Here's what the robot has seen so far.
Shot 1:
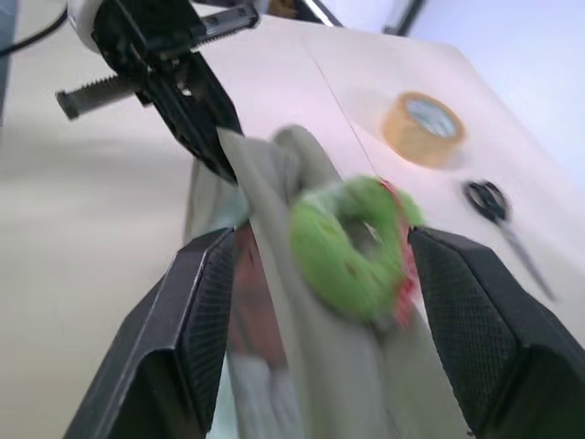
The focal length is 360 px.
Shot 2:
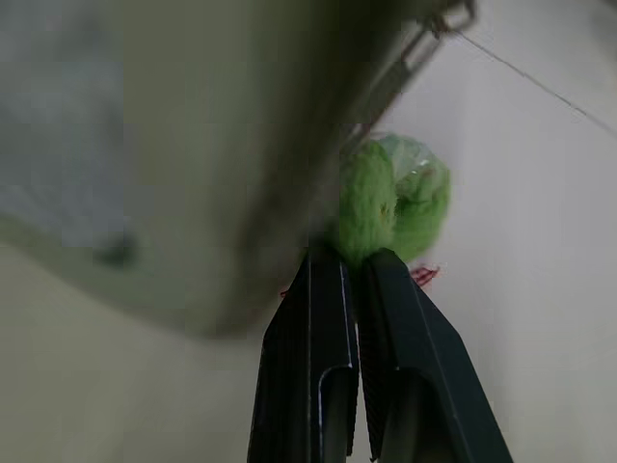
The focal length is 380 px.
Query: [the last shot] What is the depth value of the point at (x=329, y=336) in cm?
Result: 6.3 centimeters
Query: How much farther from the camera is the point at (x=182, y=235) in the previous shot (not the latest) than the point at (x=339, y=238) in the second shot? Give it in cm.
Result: 23.5 centimeters
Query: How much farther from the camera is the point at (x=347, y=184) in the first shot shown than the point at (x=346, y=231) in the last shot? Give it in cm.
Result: 9.7 centimeters
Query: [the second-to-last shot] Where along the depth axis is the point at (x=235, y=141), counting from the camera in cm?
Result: 18.8 centimeters
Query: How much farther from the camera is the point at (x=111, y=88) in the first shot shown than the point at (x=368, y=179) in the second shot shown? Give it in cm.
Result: 10.7 centimeters
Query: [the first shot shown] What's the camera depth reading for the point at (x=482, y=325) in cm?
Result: 6.6 centimeters
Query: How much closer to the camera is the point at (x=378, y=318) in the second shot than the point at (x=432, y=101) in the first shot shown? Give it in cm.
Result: 46.0 centimeters
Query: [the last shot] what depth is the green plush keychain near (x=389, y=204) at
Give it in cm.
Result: 8.6 centimeters
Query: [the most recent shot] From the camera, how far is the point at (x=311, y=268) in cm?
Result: 7.6 centimeters
